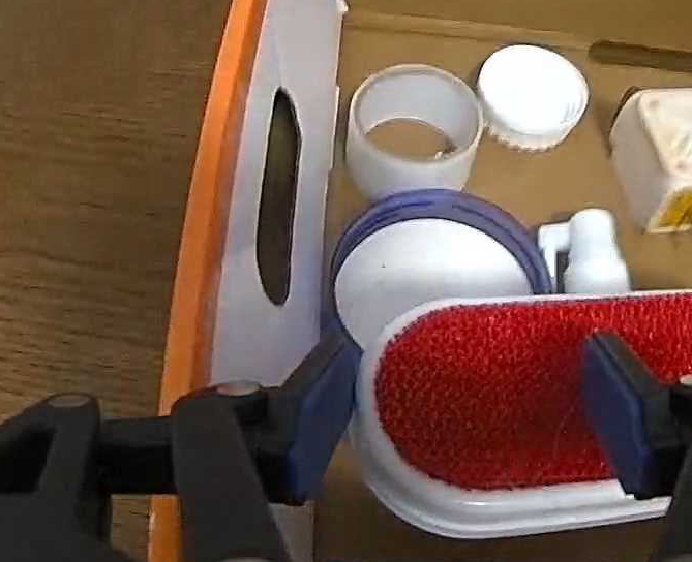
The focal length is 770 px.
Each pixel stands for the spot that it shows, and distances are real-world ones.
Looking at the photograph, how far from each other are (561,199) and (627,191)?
0.97 inches

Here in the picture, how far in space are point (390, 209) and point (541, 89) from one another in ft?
0.247

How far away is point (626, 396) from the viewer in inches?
4.55

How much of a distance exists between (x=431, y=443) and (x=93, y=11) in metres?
0.238

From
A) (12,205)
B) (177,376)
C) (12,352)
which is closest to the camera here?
(177,376)

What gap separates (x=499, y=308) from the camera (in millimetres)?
167

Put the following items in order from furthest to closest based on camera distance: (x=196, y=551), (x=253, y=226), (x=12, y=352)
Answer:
1. (x=12, y=352)
2. (x=253, y=226)
3. (x=196, y=551)

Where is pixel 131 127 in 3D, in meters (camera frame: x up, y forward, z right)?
(0.053, 0.269, -0.078)

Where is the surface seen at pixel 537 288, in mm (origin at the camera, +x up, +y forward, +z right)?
(-3, 235, 59)

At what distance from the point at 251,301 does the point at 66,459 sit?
0.331ft

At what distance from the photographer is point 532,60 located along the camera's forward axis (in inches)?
10.70

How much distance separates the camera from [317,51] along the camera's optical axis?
0.836 ft

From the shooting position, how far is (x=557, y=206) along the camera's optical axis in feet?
0.853

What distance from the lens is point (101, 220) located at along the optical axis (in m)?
0.250

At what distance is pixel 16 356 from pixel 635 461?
0.611 feet

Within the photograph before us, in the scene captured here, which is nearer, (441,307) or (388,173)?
(441,307)

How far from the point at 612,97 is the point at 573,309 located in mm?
156

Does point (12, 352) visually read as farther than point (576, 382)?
Yes

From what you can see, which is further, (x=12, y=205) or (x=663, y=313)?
(x=12, y=205)

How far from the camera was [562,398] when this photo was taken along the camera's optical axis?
0.154 meters

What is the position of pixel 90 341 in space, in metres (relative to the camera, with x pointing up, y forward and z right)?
(-0.020, 0.229, -0.079)

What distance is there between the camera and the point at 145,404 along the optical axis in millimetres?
220

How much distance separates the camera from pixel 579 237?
23.2cm
